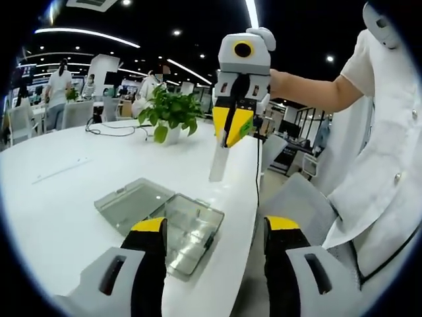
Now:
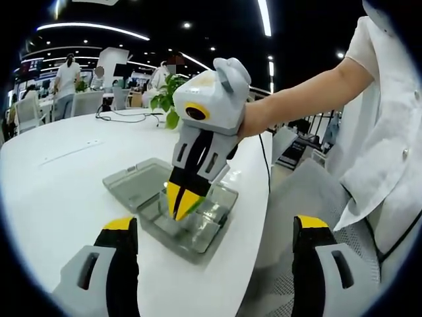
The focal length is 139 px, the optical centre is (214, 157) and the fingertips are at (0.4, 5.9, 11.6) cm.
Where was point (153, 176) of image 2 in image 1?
[141, 197]
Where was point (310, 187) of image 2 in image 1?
[298, 204]
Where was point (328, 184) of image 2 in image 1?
[316, 202]
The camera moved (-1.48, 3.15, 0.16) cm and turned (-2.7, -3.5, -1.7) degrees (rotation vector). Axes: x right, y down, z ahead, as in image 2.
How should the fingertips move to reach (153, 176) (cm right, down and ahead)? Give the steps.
In image 1: (141, 197)
Lens distortion: too large to triangulate
Depth by eye ~ 28.8 cm
Right of the camera ~ -13.4 cm
Down from the camera ~ 4.0 cm
From the fingertips = (right, down, depth) - fingertips = (-13.4, 4.0, 28.8) - (0.4, 5.9, 11.6) = (-13.8, -1.9, 17.2) cm
Is that point where the fingertips would close? no
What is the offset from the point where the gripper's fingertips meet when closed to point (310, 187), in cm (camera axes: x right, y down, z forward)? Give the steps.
In image 1: (298, 204)
Lens distortion: too large to triangulate
Depth by eye ~ 25.3 cm
Right of the camera ~ 21.8 cm
Down from the camera ~ 6.6 cm
From the fingertips = (right, down, depth) - fingertips = (21.8, 6.6, 25.3) - (0.4, 5.9, 11.6) = (21.4, 0.7, 13.7) cm
Is that point where the fingertips would close? no
